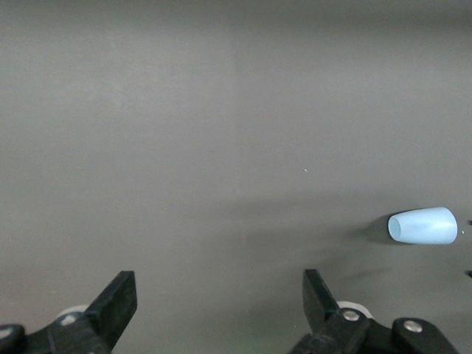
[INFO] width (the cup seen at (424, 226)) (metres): 0.072
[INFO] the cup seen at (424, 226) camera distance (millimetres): 567
